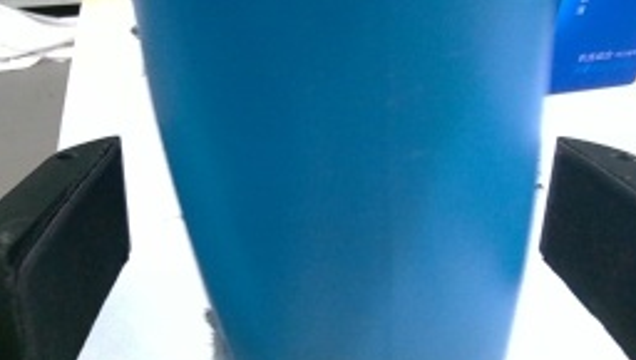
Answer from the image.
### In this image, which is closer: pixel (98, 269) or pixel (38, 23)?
Pixel (98, 269).

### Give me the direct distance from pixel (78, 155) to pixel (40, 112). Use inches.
62.7 inches.

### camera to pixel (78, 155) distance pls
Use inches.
3.7 inches.

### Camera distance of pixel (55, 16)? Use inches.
72.7 inches.

